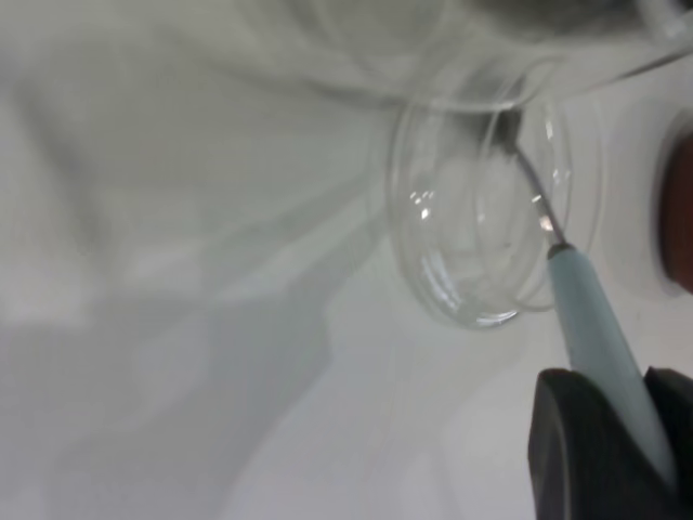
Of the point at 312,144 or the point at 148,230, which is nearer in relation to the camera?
the point at 148,230

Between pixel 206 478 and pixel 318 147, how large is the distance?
0.08m

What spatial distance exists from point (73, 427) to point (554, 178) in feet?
0.61

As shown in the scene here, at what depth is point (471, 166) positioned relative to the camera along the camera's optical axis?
0.688ft

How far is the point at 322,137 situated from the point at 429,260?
0.06 meters

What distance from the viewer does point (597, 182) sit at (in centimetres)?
27.2

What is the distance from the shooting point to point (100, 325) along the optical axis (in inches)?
5.19

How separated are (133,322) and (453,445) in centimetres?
12.3

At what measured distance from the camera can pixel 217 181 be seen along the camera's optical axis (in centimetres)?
14.6

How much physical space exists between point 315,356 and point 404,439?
0.158 ft

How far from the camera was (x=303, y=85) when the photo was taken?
0.16m

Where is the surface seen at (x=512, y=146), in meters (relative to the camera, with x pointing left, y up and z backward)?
(-0.054, 0.041, -0.225)

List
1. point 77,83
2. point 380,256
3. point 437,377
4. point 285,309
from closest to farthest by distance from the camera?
1. point 77,83
2. point 285,309
3. point 380,256
4. point 437,377

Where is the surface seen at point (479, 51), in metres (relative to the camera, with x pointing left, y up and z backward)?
(-0.038, 0.067, -0.205)

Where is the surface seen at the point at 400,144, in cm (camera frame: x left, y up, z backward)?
(-1.3, 3.5, -18.6)

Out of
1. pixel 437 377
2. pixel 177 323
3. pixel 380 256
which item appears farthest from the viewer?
pixel 437 377

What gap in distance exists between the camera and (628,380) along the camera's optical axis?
0.11 metres

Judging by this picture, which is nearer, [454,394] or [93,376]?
[93,376]

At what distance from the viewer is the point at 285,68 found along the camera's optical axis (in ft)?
0.51

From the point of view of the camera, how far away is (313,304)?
0.558ft

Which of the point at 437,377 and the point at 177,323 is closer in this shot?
the point at 177,323

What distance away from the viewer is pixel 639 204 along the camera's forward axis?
30.4 centimetres

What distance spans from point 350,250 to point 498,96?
0.262 ft
